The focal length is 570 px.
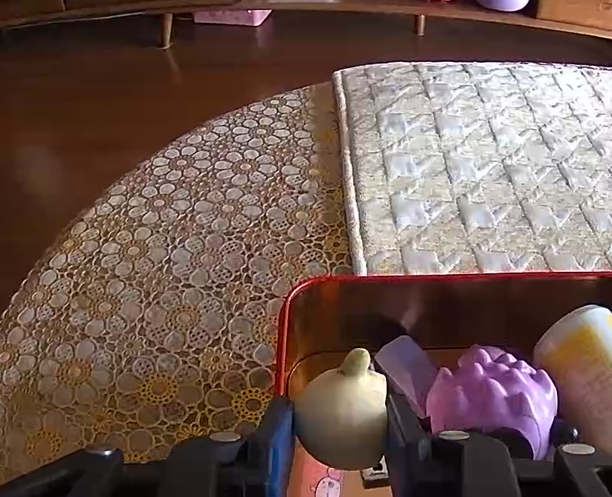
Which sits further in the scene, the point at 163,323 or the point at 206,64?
the point at 206,64

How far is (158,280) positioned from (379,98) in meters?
0.22

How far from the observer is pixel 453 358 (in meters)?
0.26

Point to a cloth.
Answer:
(161, 299)

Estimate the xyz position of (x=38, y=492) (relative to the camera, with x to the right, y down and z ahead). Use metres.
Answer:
(-0.043, 0.038, 0.078)

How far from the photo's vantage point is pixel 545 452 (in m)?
0.19

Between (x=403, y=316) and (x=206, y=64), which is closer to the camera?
(x=403, y=316)

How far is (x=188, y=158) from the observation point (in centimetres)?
41.1

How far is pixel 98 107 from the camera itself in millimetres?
1476

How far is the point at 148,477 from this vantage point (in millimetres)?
89

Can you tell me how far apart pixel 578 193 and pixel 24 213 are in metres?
1.17

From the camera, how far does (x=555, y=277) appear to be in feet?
0.74

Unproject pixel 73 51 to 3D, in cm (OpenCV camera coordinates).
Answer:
(-78.8, -66.7, 174.4)

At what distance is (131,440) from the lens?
0.25 metres

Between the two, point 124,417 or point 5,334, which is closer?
point 124,417

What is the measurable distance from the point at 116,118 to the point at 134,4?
40.6 cm

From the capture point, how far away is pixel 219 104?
144.4cm

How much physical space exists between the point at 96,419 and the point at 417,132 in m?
0.29
